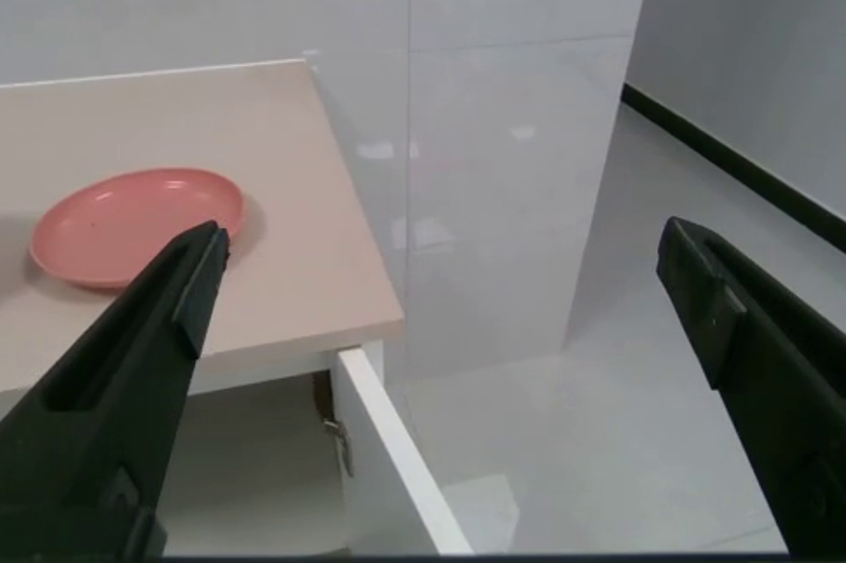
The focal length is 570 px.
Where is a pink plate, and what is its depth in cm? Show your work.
Location: (103, 232)
Edges: (41, 265), (229, 181)
Apparent span = √((229 − 41)² + (265 − 181)²) = 206 px
True span ≈ 16.0 cm
Depth = focal length × true span / apparent span = 570 × 16.0 / 206 = 44.3 cm
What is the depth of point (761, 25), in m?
1.607
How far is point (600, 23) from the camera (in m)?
0.950
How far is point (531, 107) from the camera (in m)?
1.018
